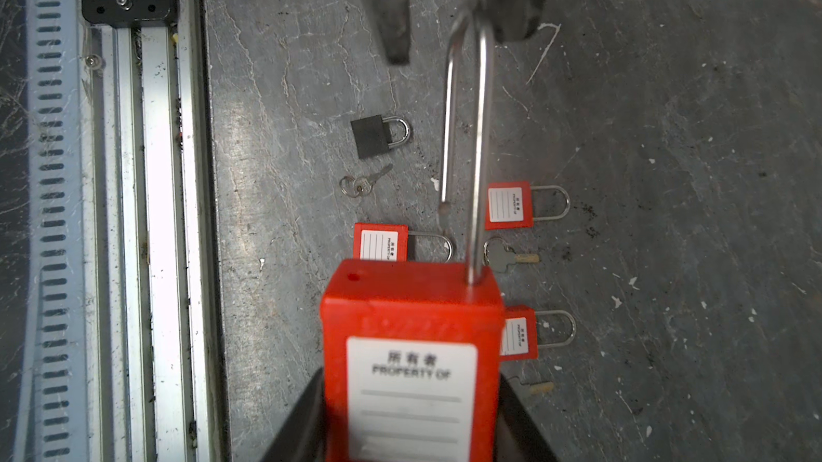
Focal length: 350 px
1. Calling sorted(objects, key=lambda o: o.y) on pixel coordinates with y pointing down, which is last, the black padlock at (373, 138) or the key at (501, 257)?
the key
2. Would an on-camera flash light the black padlock at (373, 138) less strongly than the red padlock at (411, 317)?
yes
3. Mirror the photo across its vertical centre line. From the key at (501, 257), which way is the black padlock at (373, 138) now, left or right?
right
4. If this photo were turned upside down, would the key at (501, 257) show up to the right or left of the black padlock at (373, 138)?
left
5. By the rule that equal-sized things look smaller with distance, which of two equal-sized objects at these positions would seem smallest, the red padlock at (411, 317) or the key at (501, 257)?
the key
